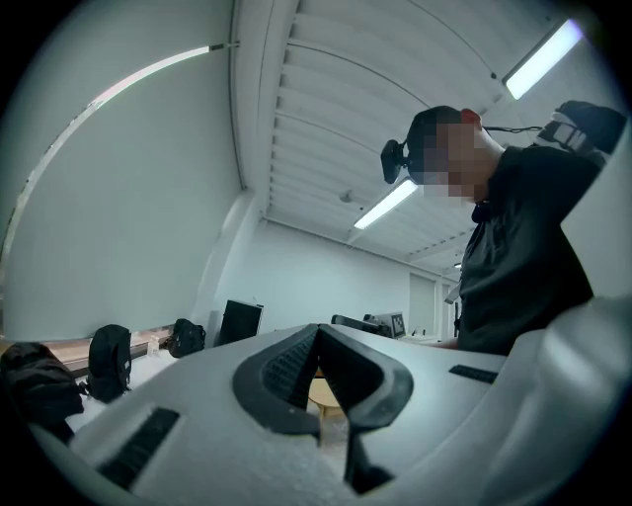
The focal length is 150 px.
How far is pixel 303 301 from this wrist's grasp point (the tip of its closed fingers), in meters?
2.802

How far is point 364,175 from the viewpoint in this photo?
1.844 metres

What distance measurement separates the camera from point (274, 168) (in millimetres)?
2005

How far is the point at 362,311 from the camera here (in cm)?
304.8

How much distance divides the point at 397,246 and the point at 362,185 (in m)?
2.198

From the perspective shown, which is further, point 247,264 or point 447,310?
point 447,310

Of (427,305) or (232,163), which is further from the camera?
(427,305)

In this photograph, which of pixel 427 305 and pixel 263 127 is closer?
pixel 263 127

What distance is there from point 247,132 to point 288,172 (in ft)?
2.944

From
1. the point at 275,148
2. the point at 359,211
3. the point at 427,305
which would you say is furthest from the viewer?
the point at 427,305

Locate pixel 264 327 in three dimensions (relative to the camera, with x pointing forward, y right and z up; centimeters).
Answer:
(241.7, -93.2, -134.8)

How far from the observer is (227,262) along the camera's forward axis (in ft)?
5.632

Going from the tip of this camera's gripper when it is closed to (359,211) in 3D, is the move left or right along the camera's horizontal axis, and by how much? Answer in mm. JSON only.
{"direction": "right", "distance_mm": 770}

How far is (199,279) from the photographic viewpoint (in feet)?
4.892

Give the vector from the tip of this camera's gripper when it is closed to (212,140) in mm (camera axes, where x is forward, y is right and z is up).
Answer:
(833, -892, 1005)

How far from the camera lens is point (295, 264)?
115.41 inches

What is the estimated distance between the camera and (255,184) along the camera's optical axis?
75.72 inches

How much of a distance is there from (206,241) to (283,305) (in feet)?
5.667

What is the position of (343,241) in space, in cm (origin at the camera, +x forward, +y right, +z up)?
(327.4, 59.3, 23.4)

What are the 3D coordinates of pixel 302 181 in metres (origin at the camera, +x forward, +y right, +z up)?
(2.169, -0.212, 1.094)

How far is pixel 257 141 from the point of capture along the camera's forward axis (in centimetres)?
134.5

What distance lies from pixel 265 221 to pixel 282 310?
1823 millimetres

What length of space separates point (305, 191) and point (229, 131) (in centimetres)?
143.7

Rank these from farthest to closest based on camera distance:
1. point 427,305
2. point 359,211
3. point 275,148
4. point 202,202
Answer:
1. point 427,305
2. point 359,211
3. point 275,148
4. point 202,202

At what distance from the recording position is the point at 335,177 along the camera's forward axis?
1981 millimetres

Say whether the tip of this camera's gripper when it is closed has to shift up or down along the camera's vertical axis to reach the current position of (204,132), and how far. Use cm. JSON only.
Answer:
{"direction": "up", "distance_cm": 98.1}

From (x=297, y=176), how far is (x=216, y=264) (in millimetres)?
1655
